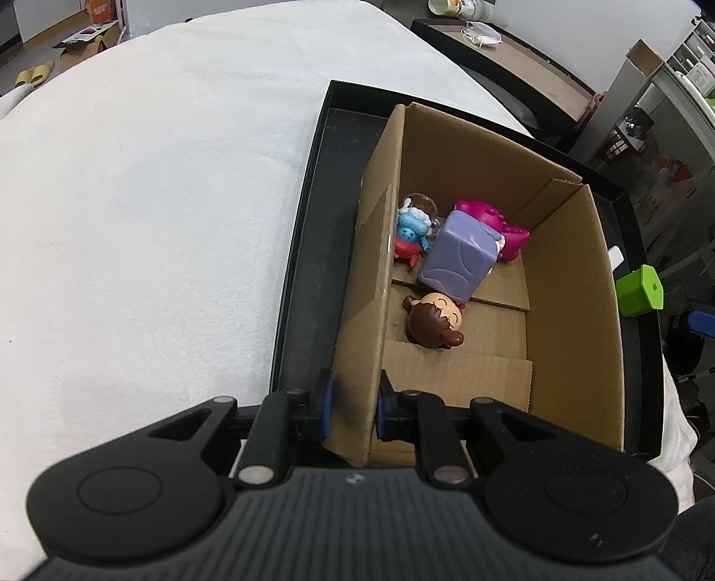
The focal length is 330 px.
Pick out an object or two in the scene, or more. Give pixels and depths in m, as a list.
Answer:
- magenta toy [486, 219]: 0.210 m
- cardboard box [567, 285]: 0.189 m
- blue-and-red figurine [413, 233]: 0.210 m

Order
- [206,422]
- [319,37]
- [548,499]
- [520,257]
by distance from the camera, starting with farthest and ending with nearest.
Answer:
[319,37]
[520,257]
[206,422]
[548,499]

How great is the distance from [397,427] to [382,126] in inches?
10.97

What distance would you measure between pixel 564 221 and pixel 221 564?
253mm

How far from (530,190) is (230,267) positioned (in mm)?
213

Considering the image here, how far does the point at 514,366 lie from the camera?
0.209m

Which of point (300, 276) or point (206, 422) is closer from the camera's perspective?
point (206, 422)

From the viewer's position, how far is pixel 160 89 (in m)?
0.263

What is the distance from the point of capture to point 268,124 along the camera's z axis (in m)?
0.266

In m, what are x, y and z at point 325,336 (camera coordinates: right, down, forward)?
(-0.018, 0.024, 0.208)

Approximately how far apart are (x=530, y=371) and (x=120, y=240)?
0.314 metres

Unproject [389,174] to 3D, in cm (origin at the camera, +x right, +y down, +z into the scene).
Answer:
(1.6, -5.6, 14.3)

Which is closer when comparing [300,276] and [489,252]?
[489,252]

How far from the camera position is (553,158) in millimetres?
301

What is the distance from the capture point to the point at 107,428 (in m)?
0.157

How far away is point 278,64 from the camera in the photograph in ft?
1.002

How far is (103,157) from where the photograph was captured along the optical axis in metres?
0.221

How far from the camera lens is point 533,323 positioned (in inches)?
8.70
